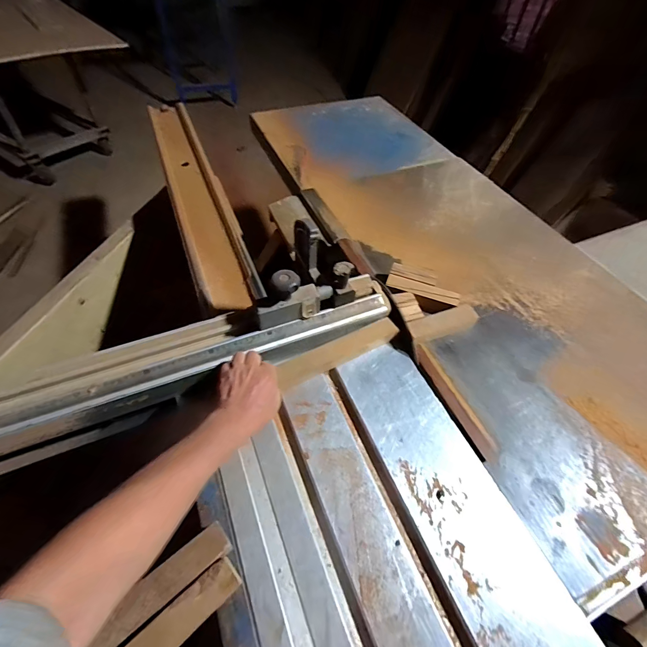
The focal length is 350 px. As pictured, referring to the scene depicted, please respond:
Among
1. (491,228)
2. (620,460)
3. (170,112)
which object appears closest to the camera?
(620,460)

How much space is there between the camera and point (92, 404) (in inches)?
20.39

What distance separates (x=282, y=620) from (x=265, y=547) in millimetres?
79

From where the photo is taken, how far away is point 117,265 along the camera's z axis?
118.6 centimetres

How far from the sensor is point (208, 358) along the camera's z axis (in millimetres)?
566

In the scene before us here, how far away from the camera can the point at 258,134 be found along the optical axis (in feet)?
3.900

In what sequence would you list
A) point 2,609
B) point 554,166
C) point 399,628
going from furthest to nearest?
1. point 554,166
2. point 399,628
3. point 2,609

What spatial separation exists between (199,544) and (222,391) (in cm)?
18.5

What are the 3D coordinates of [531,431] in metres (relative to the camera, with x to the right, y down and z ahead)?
(0.339, 0.176, 0.565)

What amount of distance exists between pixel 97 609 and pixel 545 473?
1.902ft

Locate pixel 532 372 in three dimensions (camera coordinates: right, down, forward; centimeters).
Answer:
(38.1, 8.9, 63.1)

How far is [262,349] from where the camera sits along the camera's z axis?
1.914 ft

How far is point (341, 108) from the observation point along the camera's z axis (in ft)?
4.333

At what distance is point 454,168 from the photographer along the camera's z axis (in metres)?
1.054

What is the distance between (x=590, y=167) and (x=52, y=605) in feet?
7.664

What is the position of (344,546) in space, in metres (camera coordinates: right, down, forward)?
(0.027, 0.297, 0.462)

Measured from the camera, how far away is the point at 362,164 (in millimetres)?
1082

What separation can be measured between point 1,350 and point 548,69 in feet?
8.887

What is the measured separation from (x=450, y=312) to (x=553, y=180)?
190.7cm

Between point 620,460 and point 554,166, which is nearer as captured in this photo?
point 620,460

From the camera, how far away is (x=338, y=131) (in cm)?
121.4

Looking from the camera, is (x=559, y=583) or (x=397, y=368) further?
(x=397, y=368)

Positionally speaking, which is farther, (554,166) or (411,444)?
(554,166)
